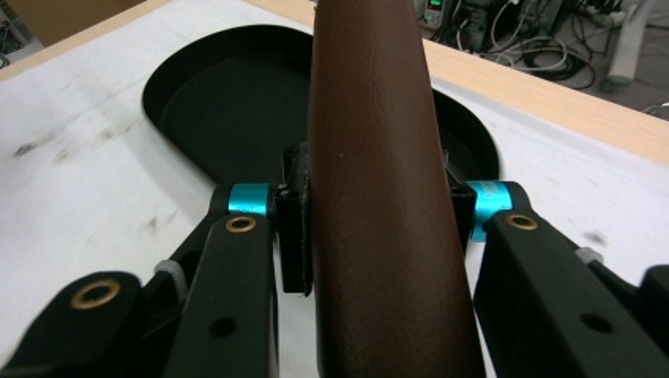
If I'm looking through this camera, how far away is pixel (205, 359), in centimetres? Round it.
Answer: 5 cm.
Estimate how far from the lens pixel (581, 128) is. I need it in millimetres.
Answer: 255 mm.
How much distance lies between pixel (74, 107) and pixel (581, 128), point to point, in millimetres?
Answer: 442 mm.
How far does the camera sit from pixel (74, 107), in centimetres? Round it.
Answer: 33 cm.
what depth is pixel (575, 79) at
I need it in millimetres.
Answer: 1197 mm.
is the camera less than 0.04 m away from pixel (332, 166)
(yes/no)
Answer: No.
